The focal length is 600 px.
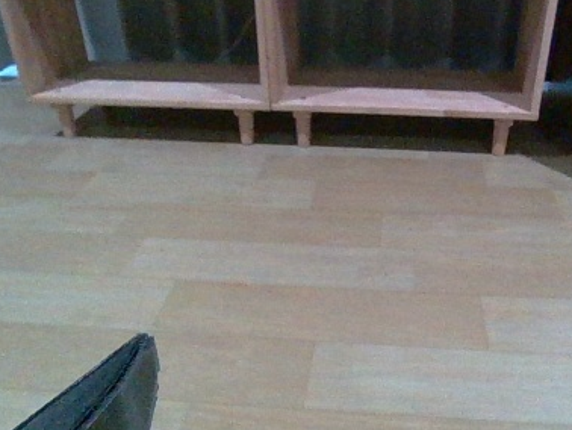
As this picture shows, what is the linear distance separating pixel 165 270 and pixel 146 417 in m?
0.920

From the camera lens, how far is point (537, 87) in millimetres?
1253

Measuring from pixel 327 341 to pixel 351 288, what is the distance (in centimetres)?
12.0

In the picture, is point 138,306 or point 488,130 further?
point 488,130

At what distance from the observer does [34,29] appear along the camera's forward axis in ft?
4.787

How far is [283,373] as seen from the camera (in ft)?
2.617

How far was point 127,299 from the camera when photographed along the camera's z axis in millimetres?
945

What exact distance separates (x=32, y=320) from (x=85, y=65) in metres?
0.939

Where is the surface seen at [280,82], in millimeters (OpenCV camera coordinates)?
(-10, -300, 1379)

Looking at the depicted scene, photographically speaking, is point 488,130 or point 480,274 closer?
point 480,274

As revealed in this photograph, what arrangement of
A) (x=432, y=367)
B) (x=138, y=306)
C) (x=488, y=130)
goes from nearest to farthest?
1. (x=432, y=367)
2. (x=138, y=306)
3. (x=488, y=130)

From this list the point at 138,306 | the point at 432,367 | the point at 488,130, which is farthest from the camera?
the point at 488,130

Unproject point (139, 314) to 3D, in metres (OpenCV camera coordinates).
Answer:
(-0.214, 0.147, 0.916)

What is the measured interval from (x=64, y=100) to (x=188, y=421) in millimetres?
984

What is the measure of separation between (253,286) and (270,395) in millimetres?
223

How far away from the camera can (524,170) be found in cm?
120.4

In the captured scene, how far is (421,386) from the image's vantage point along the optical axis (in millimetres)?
759

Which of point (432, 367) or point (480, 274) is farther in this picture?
point (480, 274)

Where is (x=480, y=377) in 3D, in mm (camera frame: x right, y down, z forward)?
(254, 213, 764)

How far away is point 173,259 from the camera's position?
102.3 centimetres

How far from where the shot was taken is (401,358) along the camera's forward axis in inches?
31.72

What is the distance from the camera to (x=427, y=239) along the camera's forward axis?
3.357ft

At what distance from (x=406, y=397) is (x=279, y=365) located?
0.174m
